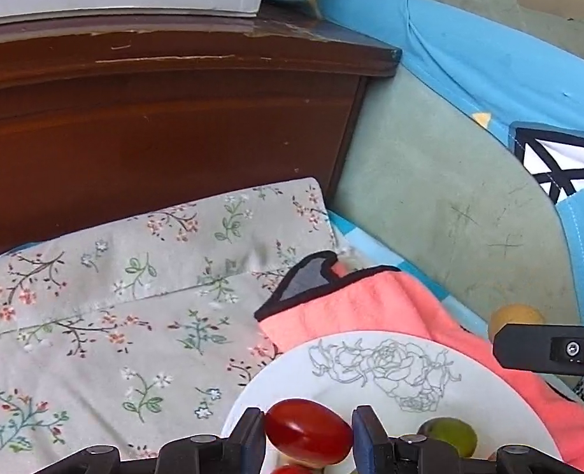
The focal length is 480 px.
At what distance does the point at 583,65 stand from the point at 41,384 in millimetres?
448

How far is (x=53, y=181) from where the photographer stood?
0.30 metres

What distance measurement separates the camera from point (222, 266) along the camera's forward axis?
0.37 metres

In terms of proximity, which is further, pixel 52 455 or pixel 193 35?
pixel 193 35

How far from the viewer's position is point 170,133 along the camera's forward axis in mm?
345

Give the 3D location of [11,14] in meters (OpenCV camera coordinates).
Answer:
(-0.190, -0.159, 0.259)

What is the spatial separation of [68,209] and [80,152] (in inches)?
1.75

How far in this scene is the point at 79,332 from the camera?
0.29 meters

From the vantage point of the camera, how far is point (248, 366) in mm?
291

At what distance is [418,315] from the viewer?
324 millimetres

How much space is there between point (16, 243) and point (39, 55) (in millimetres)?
139

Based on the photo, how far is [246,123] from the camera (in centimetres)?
38.8

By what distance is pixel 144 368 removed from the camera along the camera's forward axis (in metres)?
0.27

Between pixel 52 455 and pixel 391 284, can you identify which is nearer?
pixel 52 455

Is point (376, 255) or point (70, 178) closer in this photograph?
point (70, 178)

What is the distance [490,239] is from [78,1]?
383 millimetres

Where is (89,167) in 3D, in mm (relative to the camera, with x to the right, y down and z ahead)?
(-144, -53, 317)

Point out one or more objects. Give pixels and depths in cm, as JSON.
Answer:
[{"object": "floral cloth", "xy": [13, 336], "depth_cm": 26.9}, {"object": "red cherry tomato", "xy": [307, 432], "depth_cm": 13.8}, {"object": "pink towel", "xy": [370, 304], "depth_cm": 32.4}, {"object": "white plate", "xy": [363, 368], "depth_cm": 28.2}, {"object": "dark wooden cabinet", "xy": [90, 145], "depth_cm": 30.8}]
